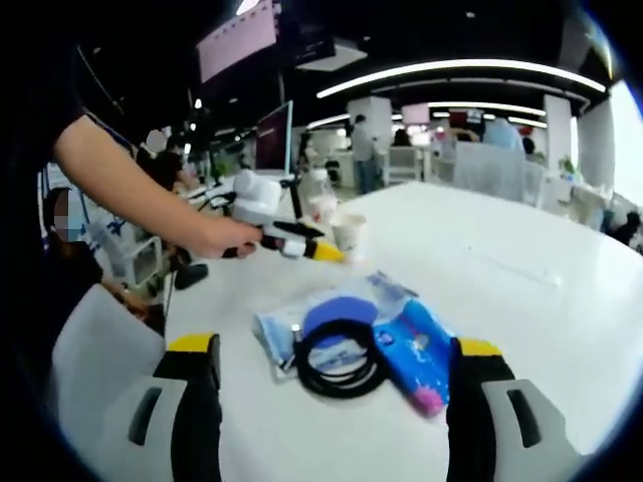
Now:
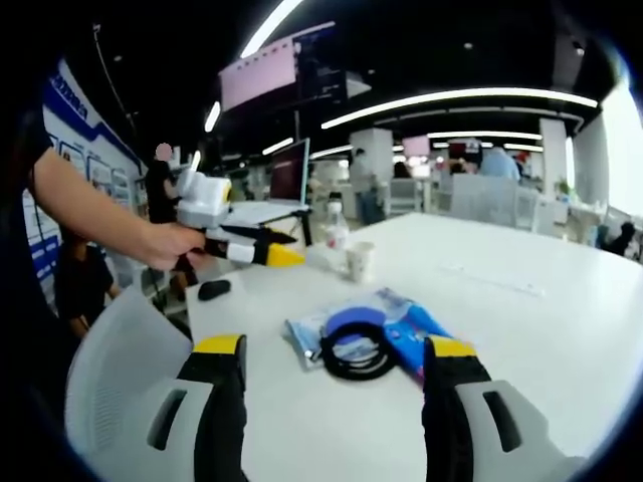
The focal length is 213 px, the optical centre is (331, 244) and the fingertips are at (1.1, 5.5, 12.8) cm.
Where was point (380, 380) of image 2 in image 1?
[365, 398]
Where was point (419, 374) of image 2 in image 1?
[412, 389]
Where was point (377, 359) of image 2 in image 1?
[362, 372]
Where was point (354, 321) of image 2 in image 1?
[337, 319]
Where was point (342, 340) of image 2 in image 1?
[321, 343]
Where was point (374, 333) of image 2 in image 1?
[361, 335]
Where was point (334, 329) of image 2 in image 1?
[312, 329]
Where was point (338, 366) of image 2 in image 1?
[314, 379]
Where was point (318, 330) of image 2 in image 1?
[293, 330]
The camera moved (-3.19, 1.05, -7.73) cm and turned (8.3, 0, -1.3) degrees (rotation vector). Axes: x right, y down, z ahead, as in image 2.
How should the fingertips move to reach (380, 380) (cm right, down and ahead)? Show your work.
Match in image 1: (365, 398)
Lens distortion: too large to triangulate
Depth: about 23.2 cm
Right of the camera: about 6.4 cm
Down from the camera: about 17.8 cm
From the fingertips = (right, down, depth) - fingertips = (6.4, 17.8, 23.2) - (1.1, 5.5, 12.8) = (5.3, 12.3, 10.4) cm
Between the fingers? no
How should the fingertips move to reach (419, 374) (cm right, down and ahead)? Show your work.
Match in image 1: (412, 389)
Lens distortion: too large to triangulate
Depth: about 21.5 cm
Right of the camera: about 11.1 cm
Down from the camera: about 16.3 cm
From the fingertips = (right, down, depth) - fingertips = (11.1, 16.3, 21.5) - (1.1, 5.5, 12.8) = (10.0, 10.8, 8.7) cm
Between the fingers? no
